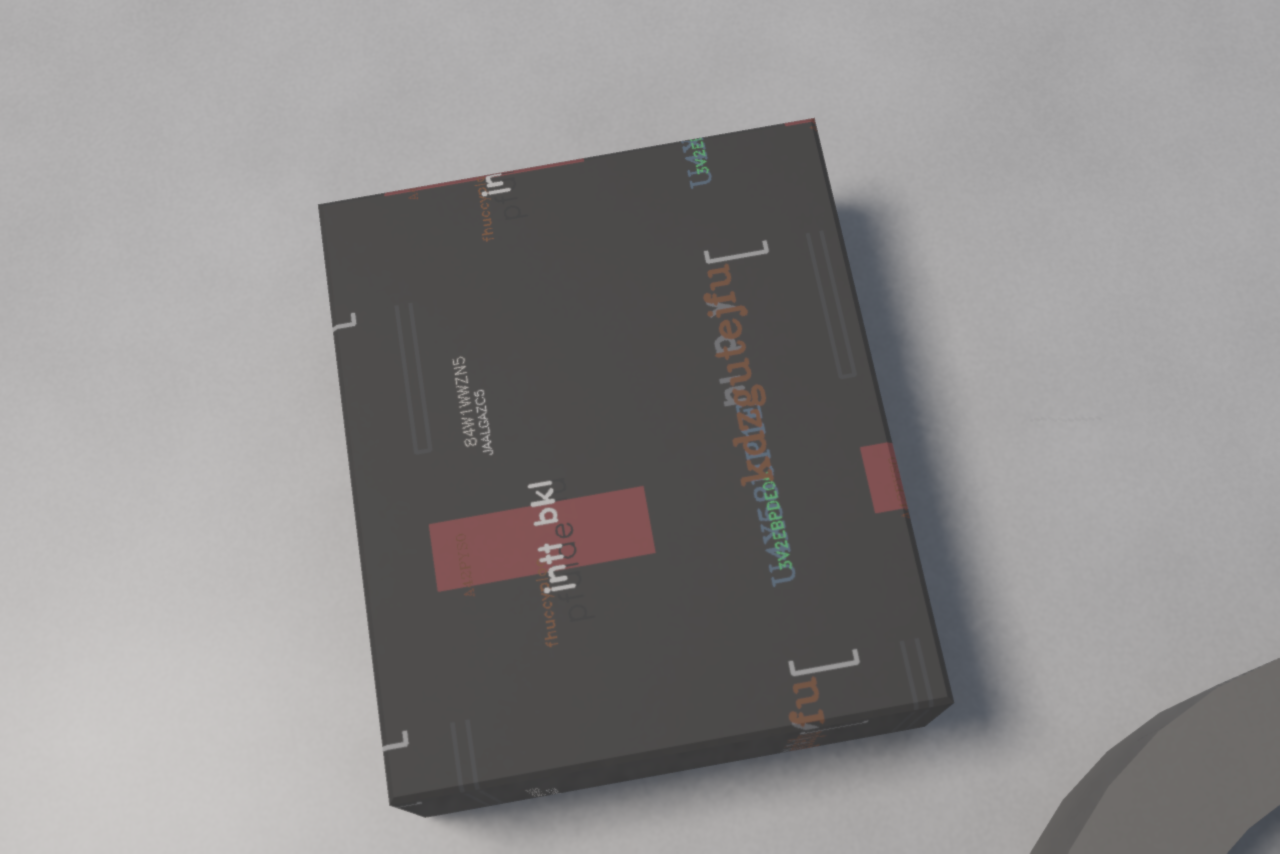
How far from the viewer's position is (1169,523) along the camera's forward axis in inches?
8.41

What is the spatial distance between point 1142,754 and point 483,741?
0.261 ft

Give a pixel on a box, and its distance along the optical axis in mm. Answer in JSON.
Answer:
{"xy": [621, 472], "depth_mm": 191}

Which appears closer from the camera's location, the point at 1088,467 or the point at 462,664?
the point at 462,664

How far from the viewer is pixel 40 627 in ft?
0.706

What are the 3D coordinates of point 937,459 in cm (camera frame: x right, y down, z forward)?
(4.3, 0.5, 21.8)

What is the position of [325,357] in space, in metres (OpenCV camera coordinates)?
(-0.048, -0.010, 0.226)

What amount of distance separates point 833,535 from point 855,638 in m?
0.013

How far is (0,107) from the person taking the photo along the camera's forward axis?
0.793 ft

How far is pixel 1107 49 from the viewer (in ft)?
0.779

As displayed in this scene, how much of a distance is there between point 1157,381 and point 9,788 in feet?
0.570

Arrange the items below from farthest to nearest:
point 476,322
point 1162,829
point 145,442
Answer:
point 145,442, point 476,322, point 1162,829

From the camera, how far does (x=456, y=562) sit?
18.8 centimetres

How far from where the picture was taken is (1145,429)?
8.59 inches

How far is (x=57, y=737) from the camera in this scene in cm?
21.0

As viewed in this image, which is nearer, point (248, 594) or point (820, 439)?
point (820, 439)

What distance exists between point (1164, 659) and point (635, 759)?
79 mm

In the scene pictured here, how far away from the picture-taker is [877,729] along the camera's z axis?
0.646 feet
